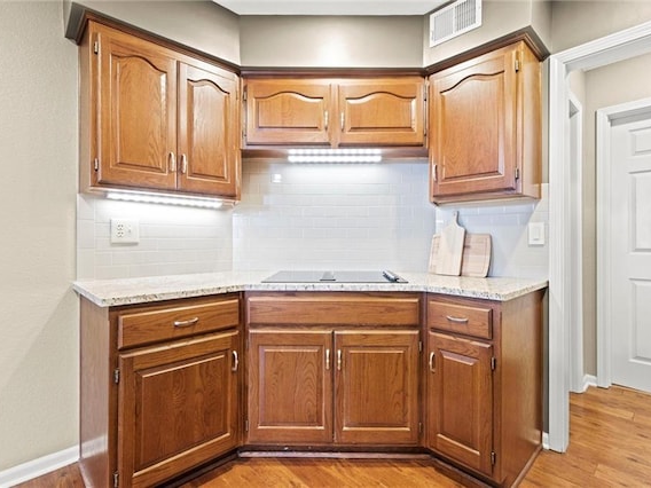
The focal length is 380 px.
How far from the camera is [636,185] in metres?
2.74

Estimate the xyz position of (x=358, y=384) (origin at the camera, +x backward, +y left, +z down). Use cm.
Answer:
(-185, -16, 68)

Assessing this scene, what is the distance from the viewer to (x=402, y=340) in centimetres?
184

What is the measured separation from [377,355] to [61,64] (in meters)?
2.09

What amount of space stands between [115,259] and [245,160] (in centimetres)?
101

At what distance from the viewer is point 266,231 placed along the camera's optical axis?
2.56m

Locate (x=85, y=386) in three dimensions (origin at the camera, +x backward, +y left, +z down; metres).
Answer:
(-1.80, 1.12, 0.67)

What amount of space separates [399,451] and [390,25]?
231 centimetres

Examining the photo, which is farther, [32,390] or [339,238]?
[339,238]

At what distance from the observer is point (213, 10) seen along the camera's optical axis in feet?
6.75

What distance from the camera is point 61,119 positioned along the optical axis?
6.15 feet

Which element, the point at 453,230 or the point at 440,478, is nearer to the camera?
the point at 440,478

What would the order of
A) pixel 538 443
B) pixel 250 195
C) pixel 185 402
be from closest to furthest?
pixel 185 402 < pixel 538 443 < pixel 250 195

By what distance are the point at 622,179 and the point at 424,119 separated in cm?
177

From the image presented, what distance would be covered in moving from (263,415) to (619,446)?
1.88 meters

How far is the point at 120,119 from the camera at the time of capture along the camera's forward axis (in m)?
1.78

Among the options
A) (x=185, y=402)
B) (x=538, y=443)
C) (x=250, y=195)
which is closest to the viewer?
(x=185, y=402)

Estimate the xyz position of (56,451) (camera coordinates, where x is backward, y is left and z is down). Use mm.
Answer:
(-1851, 1289, 999)

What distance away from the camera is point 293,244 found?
256 centimetres

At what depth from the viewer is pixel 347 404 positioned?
1854mm

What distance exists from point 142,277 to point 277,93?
50.8 inches

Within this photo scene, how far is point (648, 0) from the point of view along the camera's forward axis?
1.71 metres

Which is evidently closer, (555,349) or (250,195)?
(555,349)
